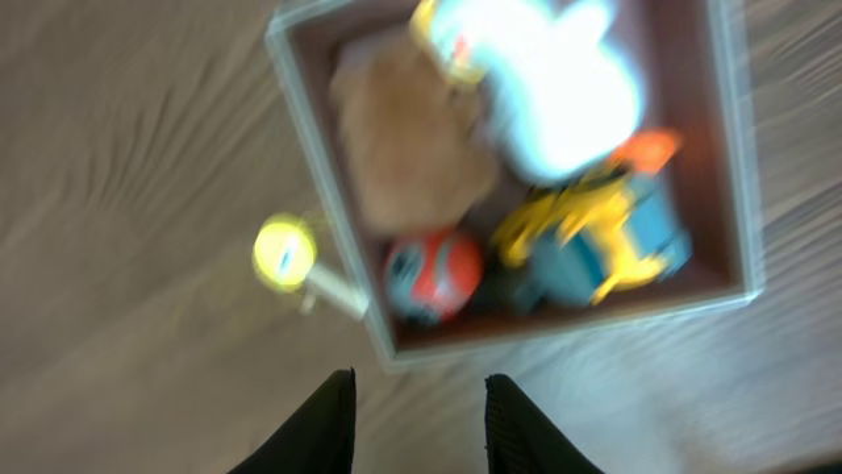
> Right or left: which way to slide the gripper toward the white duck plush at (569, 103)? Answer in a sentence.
Aligning the TCP with the white duck plush at (569, 103) requires a shift to the right.
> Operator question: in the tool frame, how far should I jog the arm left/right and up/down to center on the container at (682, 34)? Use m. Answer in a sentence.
In the gripper's frame, pointing the fingers straight at the container at (682, 34) calls for a shift of 0.155 metres right and 0.070 metres up.
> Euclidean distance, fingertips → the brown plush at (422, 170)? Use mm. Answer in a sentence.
The brown plush at (422, 170) is located 144 millimetres from the end effector's fingertips.
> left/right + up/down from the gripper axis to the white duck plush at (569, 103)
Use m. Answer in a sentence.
The alignment correction needed for the white duck plush at (569, 103) in the gripper's own frame is 0.074 metres right and 0.038 metres up.
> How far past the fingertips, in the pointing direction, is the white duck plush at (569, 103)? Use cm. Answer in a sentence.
Along the tool axis, the white duck plush at (569, 103) sits beyond the tool tip by 15.4 centimetres.
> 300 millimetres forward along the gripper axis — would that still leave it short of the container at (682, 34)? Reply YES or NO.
NO
